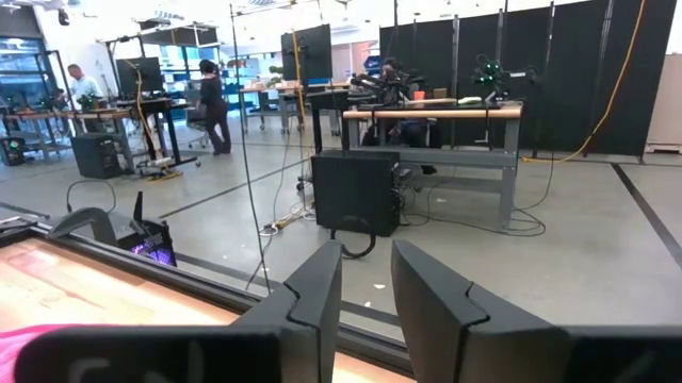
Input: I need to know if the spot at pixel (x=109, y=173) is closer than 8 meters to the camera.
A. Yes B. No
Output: A. Yes
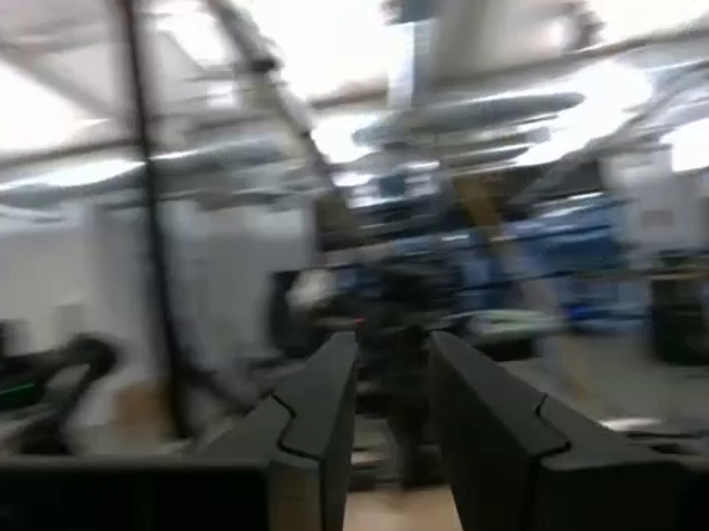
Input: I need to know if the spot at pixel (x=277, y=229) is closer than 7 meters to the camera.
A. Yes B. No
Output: A. Yes
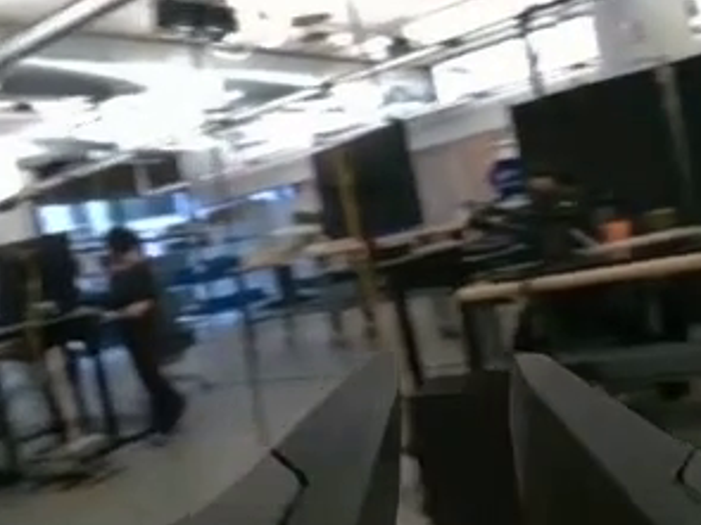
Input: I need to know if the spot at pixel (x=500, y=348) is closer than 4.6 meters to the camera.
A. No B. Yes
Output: B. Yes
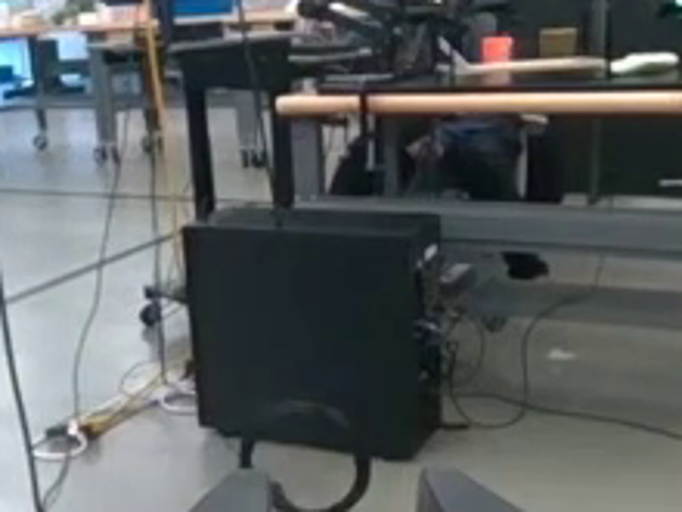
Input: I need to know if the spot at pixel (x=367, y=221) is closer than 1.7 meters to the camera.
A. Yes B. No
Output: B. No
